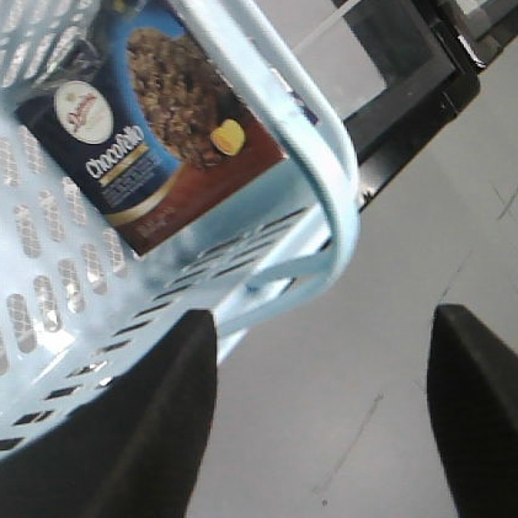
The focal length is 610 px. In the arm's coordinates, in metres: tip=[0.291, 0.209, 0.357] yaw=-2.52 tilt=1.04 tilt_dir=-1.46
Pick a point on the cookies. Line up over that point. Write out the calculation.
Cookies: pixel (150, 112)
Spot straight below the gripper: (328, 347)
Offset right in the picture ≈ 0.040 m (measured in the arm's xy plane; from this camera angle, the point appears left of the landing spot)
Offset up in the picture ≈ 0.183 m
Picture right, in the arm's axes = (cos(yaw), sin(yaw)) = (cos(-2.52), sin(-2.52)) = (-0.813, -0.582)
Picture up, in the arm's axes = (-sin(yaw), cos(yaw)) = (0.582, -0.813)
Move = offset right × picture right + offset up × picture up = 0.040 × (-0.813, -0.582) + 0.183 × (0.582, -0.813) = (0.074, -0.172) m
New position = tip + move = (0.291, 0.209) + (0.074, -0.172) = (0.365, 0.037) m
Distance to move = √(0.074² + (-0.172)²) = 0.187 m
Already lined up (within 0.02 m)? 0.187 ≥ 0.02, so no
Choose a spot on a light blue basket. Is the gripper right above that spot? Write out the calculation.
Light blue basket: pixel (21, 261)
Spot straight below the gripper: (328, 347)
Offset right in the picture ≈ 0.010 m (measured in the arm's xy plane; from this camera angle, the point appears left of the landing spot)
Offset up in the picture ≈ 0.106 m
Picture right, in the arm's axes = (cos(yaw), sin(yaw)) = (cos(-2.52), sin(-2.52)) = (-0.813, -0.582)
Picture up, in the arm's axes = (-sin(yaw), cos(yaw)) = (0.582, -0.813)
Move = offset right × picture right + offset up × picture up = 0.010 × (-0.813, -0.582) + 0.106 × (0.582, -0.813) = (0.054, -0.092) m
New position = tip + move = (0.291, 0.209) + (0.054, -0.092) = (0.345, 0.117) m
Distance to move = √(0.054² + (-0.092)²) = 0.107 m
Lined up (within 0.02 m)? 0.107 ≥ 0.02, so no
